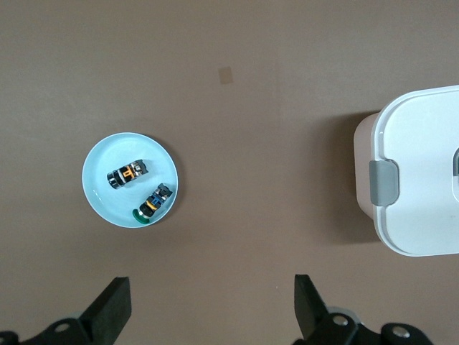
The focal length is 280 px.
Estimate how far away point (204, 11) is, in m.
0.501
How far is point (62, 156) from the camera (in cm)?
54.7
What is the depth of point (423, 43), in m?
0.501
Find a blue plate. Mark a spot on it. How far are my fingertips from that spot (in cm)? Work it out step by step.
Where the fingertips would meet: at (214, 281), depth ≈ 16.4 cm
Blue plate: at (118, 150), depth ≈ 54.0 cm
Ahead = object depth - fingertip depth = 54.0 - 16.4 = 37.6 cm
Right of the fingertips ≈ -21.0 cm
Down from the fingertips ≈ -11.1 cm
Total distance = √(ahead² + right² + down²) = √(37.6² + (-21.0)² + (-11.1)²) = 44.5 cm
